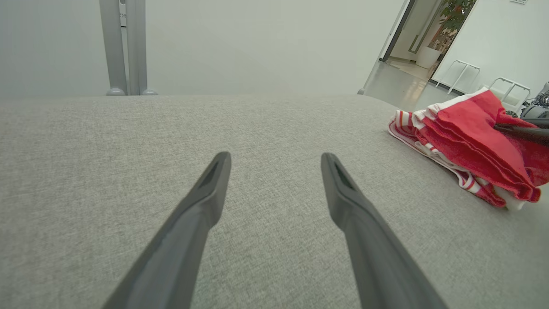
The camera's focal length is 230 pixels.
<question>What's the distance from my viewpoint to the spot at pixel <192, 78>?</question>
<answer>About 587 millimetres.</answer>
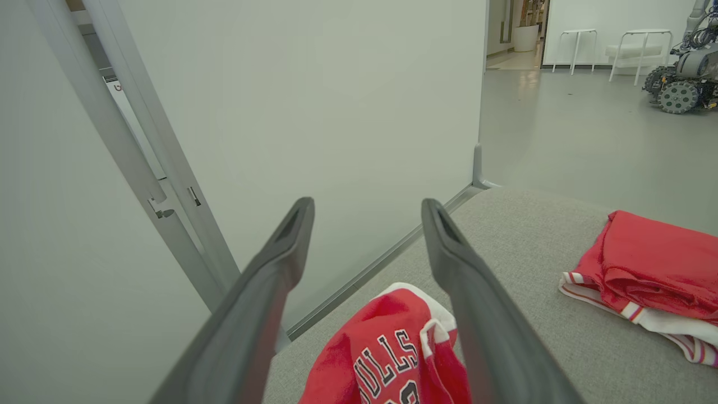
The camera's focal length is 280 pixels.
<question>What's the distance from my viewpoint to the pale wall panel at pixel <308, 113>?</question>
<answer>About 543 millimetres.</answer>
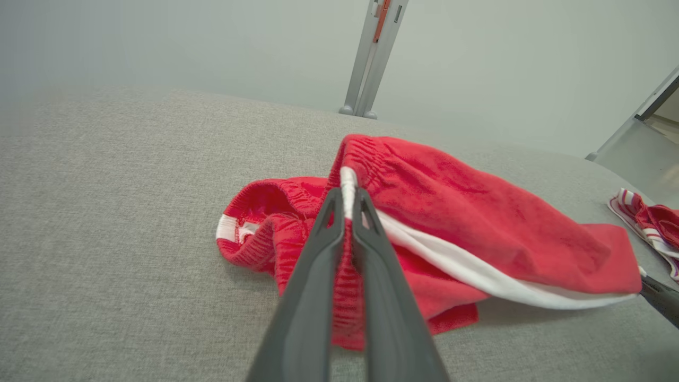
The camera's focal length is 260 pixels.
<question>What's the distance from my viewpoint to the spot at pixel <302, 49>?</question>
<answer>About 612 millimetres.</answer>
